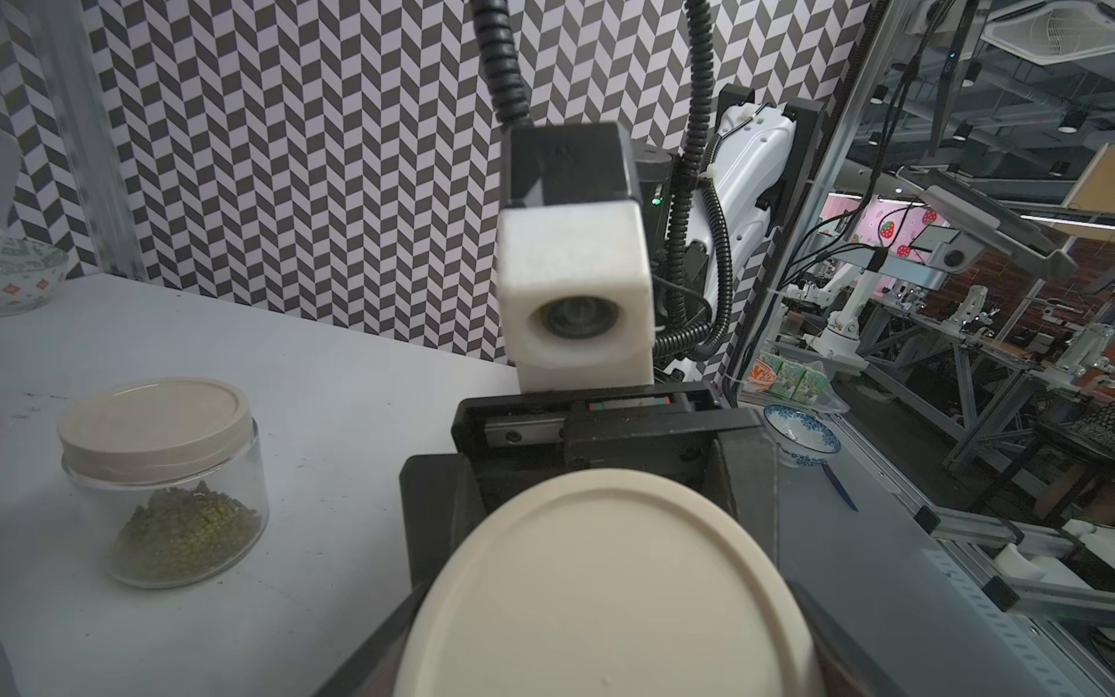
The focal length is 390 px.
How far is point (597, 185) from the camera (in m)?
0.08
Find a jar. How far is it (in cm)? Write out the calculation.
Position in the image: (160, 441)
Endpoints: (148, 381), (184, 584)
Span in pixels = √((184 - 148)² + (584 - 381)²) = 206 px
True span ≈ 12.6 cm
Depth = focal length × true span / span in pixels = 390 × 12.6 / 206 = 23.9 cm
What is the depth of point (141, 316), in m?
0.50
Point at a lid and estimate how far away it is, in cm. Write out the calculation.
Position in the image: (610, 589)
Endpoints: (434, 583), (784, 583)
Span in pixels = 784 - 434 = 350 px
True span ≈ 6.5 cm
Depth = focal length × true span / span in pixels = 390 × 6.5 / 350 = 7.2 cm
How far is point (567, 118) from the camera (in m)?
0.56
